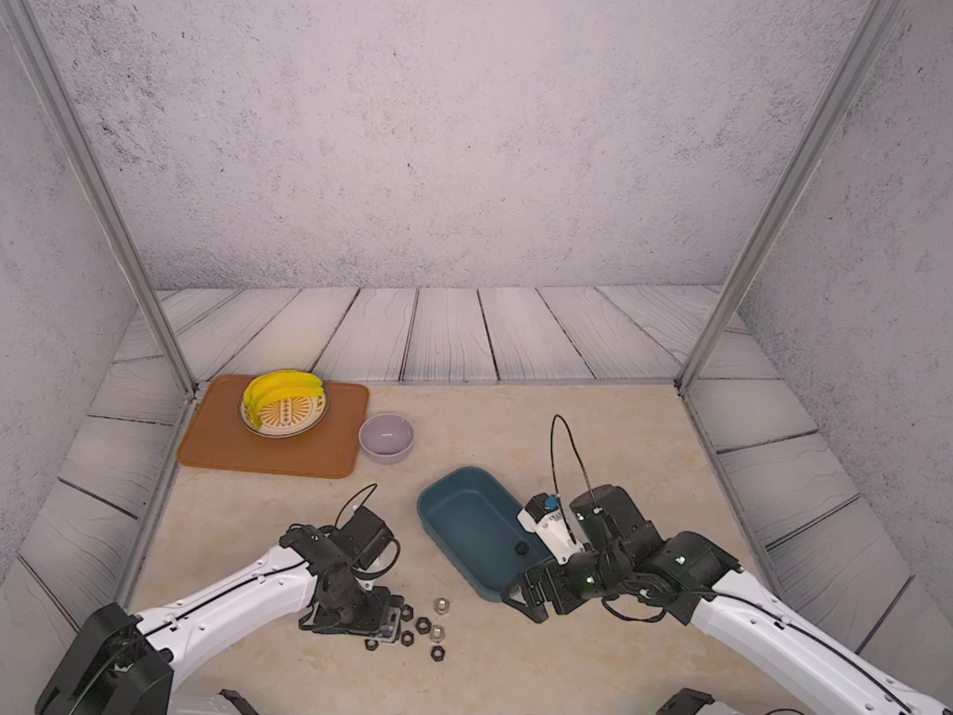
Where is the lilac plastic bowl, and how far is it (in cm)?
(387, 437), 109.0 cm
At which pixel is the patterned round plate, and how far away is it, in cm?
(295, 415), 116.0 cm
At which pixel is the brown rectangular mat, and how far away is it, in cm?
(218, 439), 113.0 cm
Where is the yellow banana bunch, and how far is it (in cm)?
(274, 385), 115.8 cm
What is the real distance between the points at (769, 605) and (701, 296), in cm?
79.4
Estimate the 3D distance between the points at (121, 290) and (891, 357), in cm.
126.8
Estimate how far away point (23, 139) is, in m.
0.750
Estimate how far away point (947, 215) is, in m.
0.659
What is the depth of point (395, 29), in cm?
75.3
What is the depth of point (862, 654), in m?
0.795
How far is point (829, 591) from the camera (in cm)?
85.6
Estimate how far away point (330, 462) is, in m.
1.090
